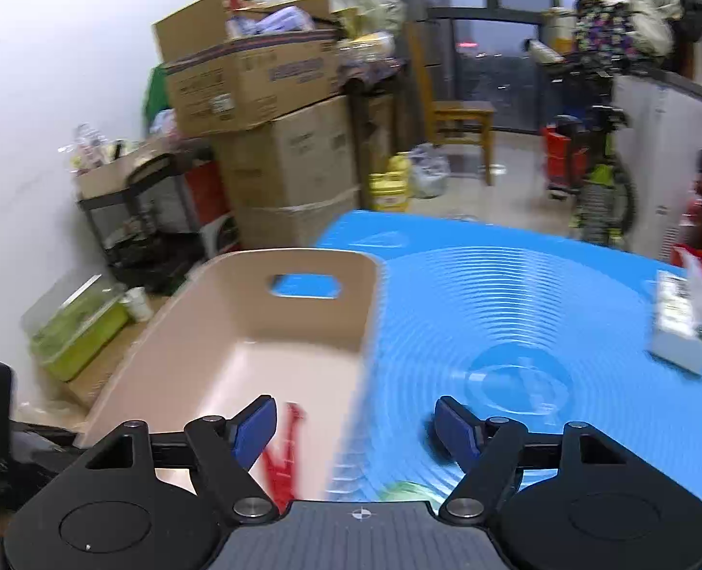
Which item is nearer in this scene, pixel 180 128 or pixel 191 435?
pixel 191 435

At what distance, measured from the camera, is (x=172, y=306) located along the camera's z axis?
0.316 metres

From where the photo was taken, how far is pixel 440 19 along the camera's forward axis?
2191mm

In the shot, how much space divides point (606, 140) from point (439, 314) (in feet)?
2.415

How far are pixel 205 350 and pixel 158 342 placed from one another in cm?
7.2

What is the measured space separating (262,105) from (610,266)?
0.795 m

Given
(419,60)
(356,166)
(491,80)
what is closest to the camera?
(356,166)

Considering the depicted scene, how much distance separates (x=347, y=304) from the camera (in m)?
0.369

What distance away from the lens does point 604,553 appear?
32 mm

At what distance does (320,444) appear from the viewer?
1.014 feet

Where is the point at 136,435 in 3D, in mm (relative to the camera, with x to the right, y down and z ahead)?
(-54, 36, 73)

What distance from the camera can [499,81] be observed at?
2.424m

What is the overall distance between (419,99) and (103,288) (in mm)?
1699

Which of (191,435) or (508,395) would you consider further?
(508,395)

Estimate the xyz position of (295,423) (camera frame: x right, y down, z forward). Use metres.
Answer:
(-0.055, 0.134, 0.331)

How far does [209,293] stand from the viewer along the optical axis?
1.205ft

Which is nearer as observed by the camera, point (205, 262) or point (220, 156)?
point (220, 156)

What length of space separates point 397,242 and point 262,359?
294 mm

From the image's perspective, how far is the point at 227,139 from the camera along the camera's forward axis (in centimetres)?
88.8

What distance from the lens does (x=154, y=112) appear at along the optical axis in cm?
101.9

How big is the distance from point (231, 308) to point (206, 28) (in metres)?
0.677

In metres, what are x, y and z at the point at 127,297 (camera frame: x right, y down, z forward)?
(-0.598, 0.020, 0.828)

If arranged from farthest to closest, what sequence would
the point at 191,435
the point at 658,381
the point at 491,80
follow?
the point at 491,80 > the point at 658,381 > the point at 191,435
